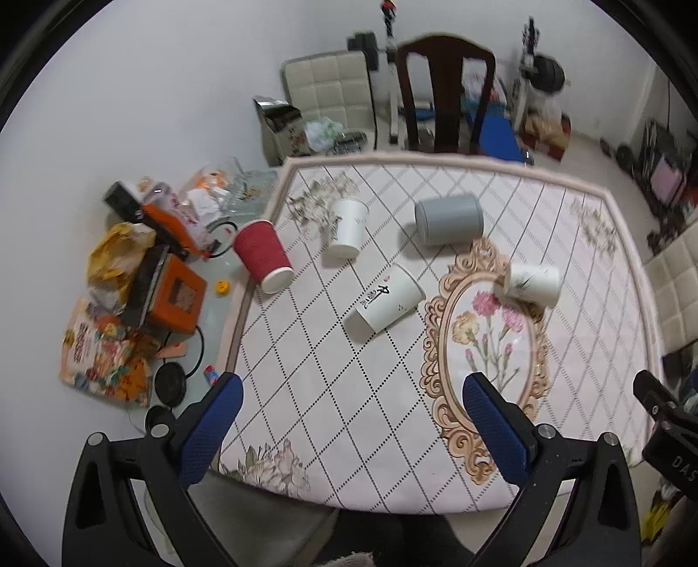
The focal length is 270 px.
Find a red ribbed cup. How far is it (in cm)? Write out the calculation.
Location: (261, 254)
Endpoints: (244, 267), (283, 247)
Span in pixels = √((283 - 244)² + (267 - 247)²) = 44 px
Physical span ≈ 7.2 cm
Depth = focal length × physical span / span in pixels = 270 × 7.2 / 44 = 44.2 cm
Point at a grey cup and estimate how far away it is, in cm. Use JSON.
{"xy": [449, 217], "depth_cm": 37.8}
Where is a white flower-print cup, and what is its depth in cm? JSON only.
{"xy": [533, 282], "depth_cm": 32.9}
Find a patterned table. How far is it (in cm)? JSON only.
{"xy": [392, 436], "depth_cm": 32.8}
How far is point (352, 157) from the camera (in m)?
0.571
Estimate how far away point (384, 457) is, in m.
0.317
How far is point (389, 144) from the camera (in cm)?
164.7
